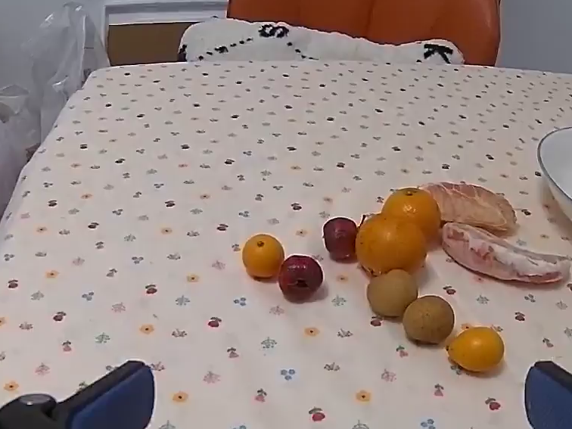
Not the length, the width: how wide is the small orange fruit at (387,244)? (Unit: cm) 4.1 cm.
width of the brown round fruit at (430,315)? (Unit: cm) 2.8 cm.
